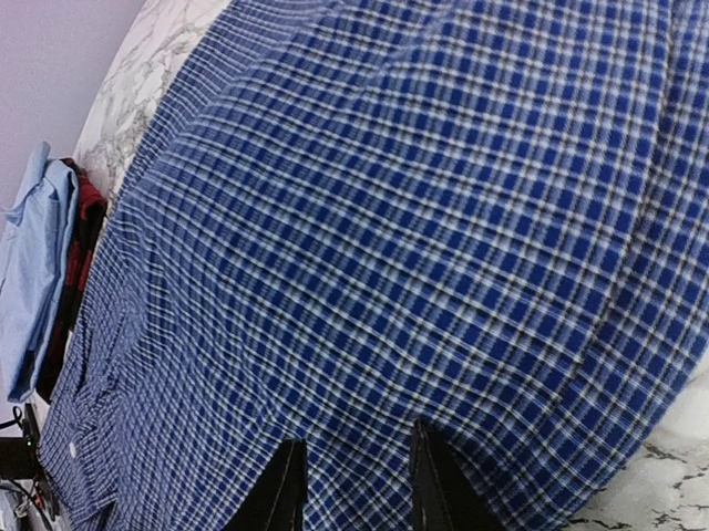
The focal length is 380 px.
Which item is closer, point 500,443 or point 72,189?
point 500,443

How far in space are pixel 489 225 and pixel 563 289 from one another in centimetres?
2.3

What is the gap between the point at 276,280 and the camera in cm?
10.9

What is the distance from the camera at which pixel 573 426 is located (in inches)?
2.72

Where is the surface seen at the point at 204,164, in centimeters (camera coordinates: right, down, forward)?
(-4.9, -3.4, 12.3)

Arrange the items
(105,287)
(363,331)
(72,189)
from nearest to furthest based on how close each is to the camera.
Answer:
(363,331) < (105,287) < (72,189)

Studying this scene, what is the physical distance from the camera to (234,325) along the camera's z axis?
0.394 feet

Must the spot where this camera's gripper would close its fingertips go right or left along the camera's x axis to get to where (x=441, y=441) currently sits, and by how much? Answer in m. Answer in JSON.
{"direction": "right", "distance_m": 0.022}

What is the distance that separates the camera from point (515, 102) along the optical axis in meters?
0.09

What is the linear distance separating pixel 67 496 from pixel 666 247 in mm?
432

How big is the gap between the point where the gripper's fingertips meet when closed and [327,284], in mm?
47

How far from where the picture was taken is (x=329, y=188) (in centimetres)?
10.6

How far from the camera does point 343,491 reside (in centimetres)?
9.9

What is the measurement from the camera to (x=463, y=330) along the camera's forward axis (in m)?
0.08

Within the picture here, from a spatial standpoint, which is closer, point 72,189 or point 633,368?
point 633,368

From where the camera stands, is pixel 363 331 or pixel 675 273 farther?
pixel 363 331

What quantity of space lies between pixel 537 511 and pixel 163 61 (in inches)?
15.49

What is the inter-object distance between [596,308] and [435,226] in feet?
0.14

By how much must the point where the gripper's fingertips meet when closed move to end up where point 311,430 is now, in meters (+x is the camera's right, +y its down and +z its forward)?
(-0.011, -0.002, 0.012)

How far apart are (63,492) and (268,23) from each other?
0.41 m

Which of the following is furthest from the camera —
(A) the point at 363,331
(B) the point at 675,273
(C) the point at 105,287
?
(C) the point at 105,287

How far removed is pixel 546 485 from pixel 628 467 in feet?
0.07

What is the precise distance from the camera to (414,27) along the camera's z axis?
100 millimetres

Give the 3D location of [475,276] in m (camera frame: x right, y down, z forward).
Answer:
(0.030, 0.003, 0.085)

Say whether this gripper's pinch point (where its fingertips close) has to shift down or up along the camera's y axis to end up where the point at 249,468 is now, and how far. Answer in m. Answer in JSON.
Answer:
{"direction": "down", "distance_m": 0.022}

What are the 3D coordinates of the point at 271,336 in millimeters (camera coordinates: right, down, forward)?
(-22, 22, 111)

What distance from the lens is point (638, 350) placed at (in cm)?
6.4
